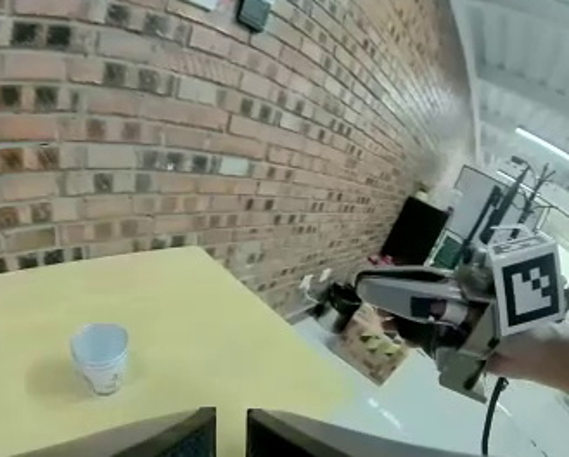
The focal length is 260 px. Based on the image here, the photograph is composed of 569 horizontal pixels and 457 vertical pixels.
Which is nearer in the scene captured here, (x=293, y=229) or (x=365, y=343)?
(x=293, y=229)

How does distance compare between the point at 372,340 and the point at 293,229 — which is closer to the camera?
the point at 293,229

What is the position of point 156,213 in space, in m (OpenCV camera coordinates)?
(-0.343, -0.050, 0.660)

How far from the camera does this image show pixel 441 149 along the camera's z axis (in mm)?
2726

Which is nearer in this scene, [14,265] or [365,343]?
[14,265]

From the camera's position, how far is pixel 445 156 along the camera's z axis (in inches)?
118.60

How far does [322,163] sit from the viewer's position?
1169mm

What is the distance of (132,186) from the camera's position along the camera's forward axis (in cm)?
57.6

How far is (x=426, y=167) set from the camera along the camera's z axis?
2.516 meters

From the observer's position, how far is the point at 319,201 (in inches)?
50.60

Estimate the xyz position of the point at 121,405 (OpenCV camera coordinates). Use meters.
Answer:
(-0.217, 0.239, 0.255)

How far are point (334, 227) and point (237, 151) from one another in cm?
90.3

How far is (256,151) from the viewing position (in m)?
0.851

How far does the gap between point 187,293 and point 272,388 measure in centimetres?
29.5

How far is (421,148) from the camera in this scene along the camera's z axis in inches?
84.32

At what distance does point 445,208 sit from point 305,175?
2.718 m

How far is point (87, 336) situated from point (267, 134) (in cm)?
76.9
